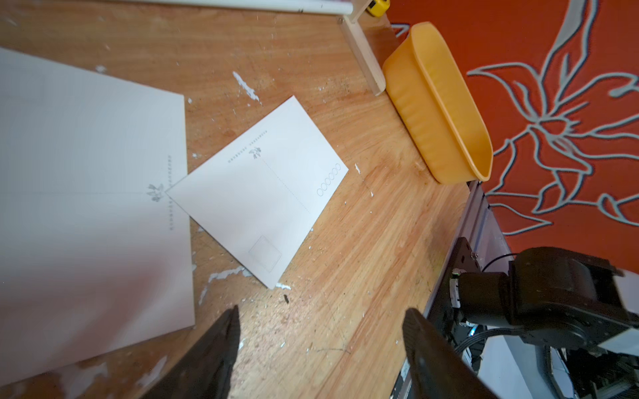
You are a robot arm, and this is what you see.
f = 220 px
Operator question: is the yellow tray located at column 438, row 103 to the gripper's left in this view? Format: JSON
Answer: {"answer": false}
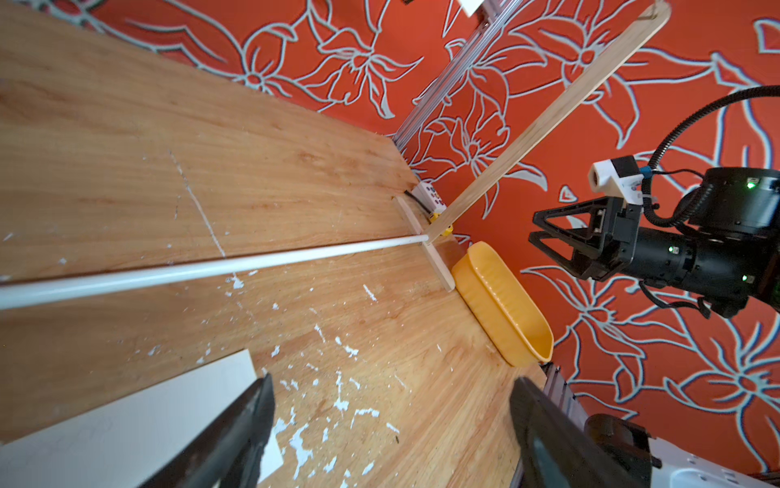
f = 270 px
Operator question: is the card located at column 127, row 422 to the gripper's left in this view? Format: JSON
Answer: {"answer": true}
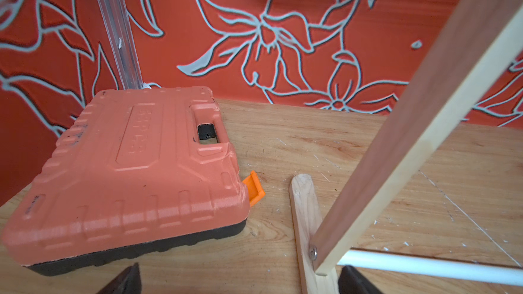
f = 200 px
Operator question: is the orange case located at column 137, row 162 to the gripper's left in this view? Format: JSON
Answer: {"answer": true}
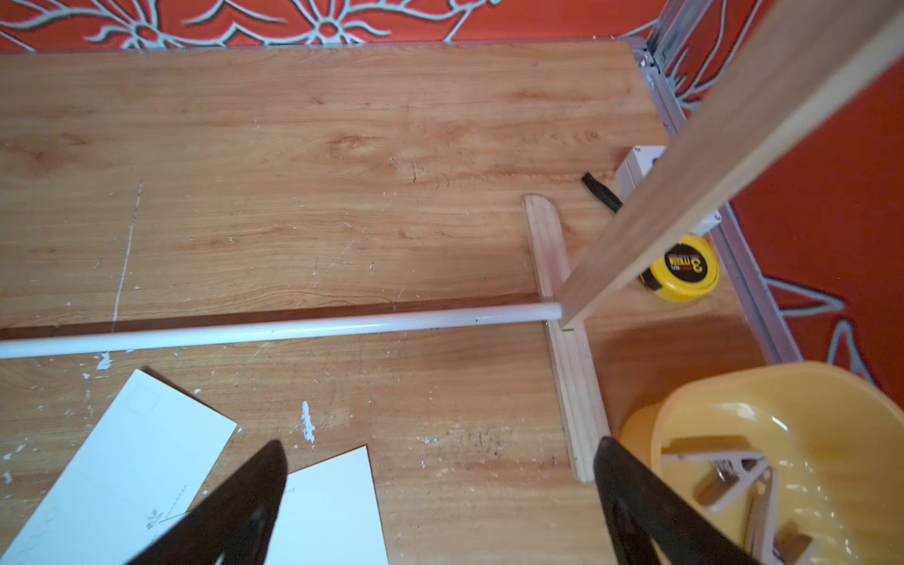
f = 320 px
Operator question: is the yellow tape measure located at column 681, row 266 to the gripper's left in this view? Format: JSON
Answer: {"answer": false}
